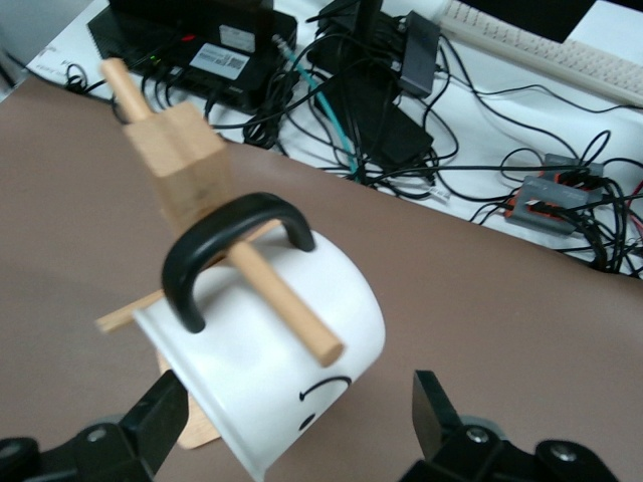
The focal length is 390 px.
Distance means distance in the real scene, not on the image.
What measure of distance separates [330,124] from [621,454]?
554mm

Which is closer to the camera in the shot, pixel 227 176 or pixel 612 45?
pixel 227 176

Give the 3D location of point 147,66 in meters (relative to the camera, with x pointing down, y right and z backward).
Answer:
(-0.254, -0.253, -0.549)

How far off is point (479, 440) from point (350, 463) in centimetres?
34.0

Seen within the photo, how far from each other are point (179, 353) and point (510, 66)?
0.79 metres

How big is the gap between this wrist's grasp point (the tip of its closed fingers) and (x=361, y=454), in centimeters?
28.7

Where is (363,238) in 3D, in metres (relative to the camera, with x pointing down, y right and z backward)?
(-0.009, 0.051, -0.515)

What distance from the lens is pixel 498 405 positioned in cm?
44.2

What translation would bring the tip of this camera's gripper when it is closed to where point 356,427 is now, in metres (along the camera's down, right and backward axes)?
(0.132, 0.044, -0.248)

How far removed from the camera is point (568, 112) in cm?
68.2

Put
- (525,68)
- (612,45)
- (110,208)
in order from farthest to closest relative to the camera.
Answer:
(612,45), (525,68), (110,208)

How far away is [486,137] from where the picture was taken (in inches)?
24.81

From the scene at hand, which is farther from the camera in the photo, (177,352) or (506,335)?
(506,335)

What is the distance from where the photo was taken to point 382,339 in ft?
0.62

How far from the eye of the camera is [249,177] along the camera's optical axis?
20.72 inches

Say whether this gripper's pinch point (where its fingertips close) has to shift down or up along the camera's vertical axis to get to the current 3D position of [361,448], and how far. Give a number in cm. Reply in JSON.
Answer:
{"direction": "down", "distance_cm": 15.0}

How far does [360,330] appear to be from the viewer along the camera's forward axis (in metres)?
0.17

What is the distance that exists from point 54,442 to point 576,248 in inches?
26.48

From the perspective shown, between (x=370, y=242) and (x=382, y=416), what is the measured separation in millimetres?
211

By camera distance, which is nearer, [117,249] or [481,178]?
[117,249]

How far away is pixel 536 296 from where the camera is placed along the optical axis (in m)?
0.51

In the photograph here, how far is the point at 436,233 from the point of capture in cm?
53.4

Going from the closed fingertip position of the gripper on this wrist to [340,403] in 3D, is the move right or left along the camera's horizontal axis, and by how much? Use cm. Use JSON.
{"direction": "right", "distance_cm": 2.7}

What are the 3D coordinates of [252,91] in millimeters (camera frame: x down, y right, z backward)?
(-216, -102, -547)

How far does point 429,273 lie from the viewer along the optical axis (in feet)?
1.66

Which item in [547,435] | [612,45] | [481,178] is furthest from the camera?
[612,45]

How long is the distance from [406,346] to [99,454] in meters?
0.40
